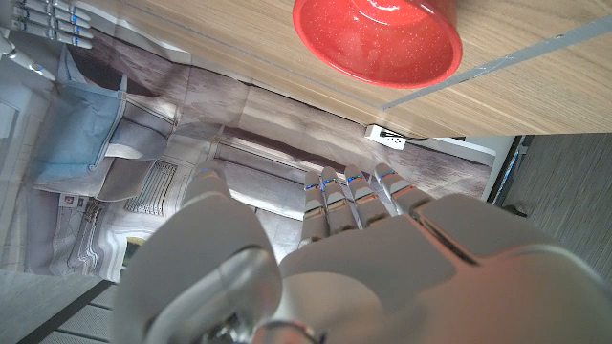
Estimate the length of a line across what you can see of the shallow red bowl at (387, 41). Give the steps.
True span ≈ 15.8 cm
Opposite edges: (305, 43), (460, 43)
Apparent span = 460 - 305 = 155 px
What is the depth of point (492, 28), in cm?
20.7
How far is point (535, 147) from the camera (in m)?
1.518
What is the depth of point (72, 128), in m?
0.706
